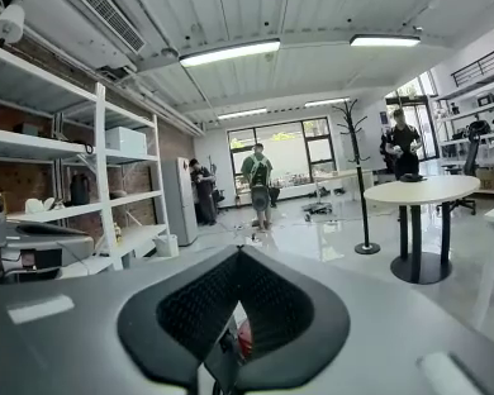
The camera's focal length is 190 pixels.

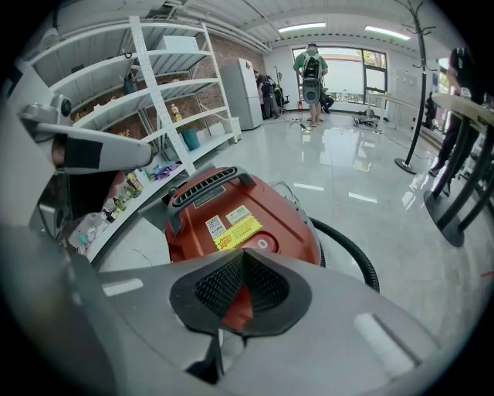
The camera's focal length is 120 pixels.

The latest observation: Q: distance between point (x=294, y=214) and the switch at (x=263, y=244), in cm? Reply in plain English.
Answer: Straight-line distance, point (x=294, y=214) to the switch at (x=263, y=244): 6 cm.
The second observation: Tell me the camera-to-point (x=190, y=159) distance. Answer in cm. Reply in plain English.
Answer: The camera is separated from point (x=190, y=159) by 120 cm.
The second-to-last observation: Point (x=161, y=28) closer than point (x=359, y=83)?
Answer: Yes
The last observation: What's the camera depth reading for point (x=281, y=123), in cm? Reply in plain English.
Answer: Measured from the camera, point (x=281, y=123) is 242 cm away.
